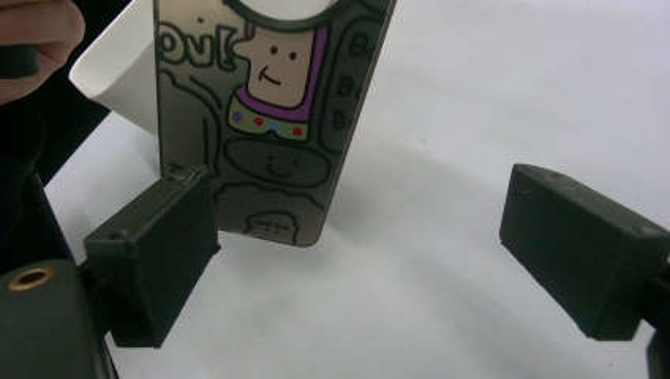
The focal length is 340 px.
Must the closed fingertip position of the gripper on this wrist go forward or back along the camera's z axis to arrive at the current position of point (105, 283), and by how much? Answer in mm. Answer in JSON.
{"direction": "back", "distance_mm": 48}

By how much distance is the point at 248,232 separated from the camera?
17.5 cm

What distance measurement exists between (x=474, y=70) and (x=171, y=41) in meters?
0.181

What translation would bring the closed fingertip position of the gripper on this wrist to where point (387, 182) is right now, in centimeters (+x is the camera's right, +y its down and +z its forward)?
(2.4, -1.1, 10.0)

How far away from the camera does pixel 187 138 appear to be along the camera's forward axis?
0.482 feet

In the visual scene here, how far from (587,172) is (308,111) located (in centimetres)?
13.7

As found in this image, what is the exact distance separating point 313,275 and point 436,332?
0.077m

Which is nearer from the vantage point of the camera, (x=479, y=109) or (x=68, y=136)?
(x=479, y=109)

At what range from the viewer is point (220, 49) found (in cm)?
12.7

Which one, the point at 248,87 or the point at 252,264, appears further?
the point at 252,264

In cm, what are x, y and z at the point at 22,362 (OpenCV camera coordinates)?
(-4.1, 2.3, 4.5)

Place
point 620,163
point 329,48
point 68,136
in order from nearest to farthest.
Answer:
point 329,48, point 620,163, point 68,136

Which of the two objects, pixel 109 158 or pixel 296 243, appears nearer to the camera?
pixel 296 243

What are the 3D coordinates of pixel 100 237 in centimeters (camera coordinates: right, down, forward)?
(-4.4, 0.9, 6.4)

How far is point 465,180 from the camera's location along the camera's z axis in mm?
191

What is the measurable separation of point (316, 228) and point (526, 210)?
10.7 centimetres

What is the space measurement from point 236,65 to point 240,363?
6.51 inches

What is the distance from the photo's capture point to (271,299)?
0.211m

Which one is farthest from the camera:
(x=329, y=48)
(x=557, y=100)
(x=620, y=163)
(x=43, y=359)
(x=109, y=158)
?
(x=109, y=158)

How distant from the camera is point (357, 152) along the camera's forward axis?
0.234 metres

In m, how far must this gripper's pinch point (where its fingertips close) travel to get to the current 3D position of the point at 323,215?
0.058

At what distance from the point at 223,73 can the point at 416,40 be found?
0.179 m

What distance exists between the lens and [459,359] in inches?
6.03

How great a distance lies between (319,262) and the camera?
0.680 ft

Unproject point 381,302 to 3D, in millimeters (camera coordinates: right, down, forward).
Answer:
(25, 60, 180)

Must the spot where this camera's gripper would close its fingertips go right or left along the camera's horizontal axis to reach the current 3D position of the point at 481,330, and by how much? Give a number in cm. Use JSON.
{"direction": "right", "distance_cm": 5.8}

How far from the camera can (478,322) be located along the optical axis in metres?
0.156
